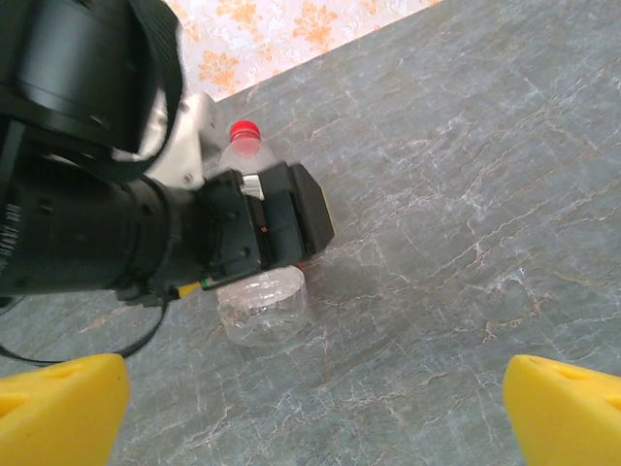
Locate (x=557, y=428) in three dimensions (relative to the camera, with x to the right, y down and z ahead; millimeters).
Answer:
(48, 39, 74)

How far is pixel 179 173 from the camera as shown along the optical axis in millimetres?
224

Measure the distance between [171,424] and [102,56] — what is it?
0.257 metres

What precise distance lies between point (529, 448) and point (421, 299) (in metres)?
0.175

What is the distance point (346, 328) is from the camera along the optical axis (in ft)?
0.877

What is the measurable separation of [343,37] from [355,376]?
41.6 centimetres

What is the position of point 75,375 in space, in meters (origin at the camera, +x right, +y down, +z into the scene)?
(-0.049, 0.030, 0.078)

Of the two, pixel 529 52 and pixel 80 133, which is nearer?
pixel 80 133

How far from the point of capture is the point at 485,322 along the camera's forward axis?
232 millimetres

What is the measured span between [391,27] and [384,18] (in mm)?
16

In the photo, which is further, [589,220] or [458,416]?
[589,220]

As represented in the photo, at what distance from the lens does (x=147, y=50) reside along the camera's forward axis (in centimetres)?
14.1

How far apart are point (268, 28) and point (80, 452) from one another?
495 mm

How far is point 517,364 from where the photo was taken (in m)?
0.088

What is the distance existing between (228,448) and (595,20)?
1.506 feet

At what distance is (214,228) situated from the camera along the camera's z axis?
0.212 meters

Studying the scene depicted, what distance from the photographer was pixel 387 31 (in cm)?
46.2

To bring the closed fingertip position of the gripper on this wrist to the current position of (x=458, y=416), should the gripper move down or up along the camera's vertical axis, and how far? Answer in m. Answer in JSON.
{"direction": "down", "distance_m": 0.070}

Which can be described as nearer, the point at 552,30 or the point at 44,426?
the point at 44,426

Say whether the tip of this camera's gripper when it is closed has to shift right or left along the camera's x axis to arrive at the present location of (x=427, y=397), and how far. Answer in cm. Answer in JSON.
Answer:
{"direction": "right", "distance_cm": 6.6}

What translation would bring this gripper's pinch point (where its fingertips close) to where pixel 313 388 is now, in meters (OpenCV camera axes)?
(-0.001, 0.071, 0.160)

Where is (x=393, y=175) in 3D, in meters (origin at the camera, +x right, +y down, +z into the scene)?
(0.069, -0.047, 0.329)

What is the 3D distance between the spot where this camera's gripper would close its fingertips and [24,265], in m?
0.107

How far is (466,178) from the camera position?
29.7cm

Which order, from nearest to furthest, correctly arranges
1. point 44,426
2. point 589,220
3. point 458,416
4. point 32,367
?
1. point 44,426
2. point 458,416
3. point 589,220
4. point 32,367

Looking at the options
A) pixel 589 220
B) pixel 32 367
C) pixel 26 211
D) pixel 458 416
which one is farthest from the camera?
pixel 32 367

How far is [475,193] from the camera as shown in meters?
0.286
